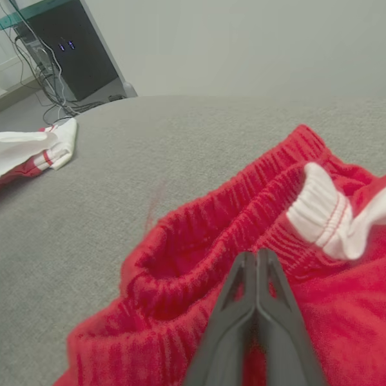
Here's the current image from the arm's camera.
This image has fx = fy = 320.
- range to the surface at column 209, row 17: 70.5 centimeters
- nearer the camera, the surface at column 374, row 235 or the elastic waistband @ column 223, row 223: the surface at column 374, row 235
- the surface at column 88, row 254 camera range: 19.5 centimeters
- the surface at column 323, row 198 depth value: 11.6 centimeters
- the surface at column 202, row 148 distance from lens: 25.9 centimeters
- farther from camera (the surface at column 73, row 73 vs the surface at column 259, row 0): the surface at column 73, row 73
- the elastic waistband @ column 223, row 223 / the surface at column 374, row 235 distance: 5.8 centimeters
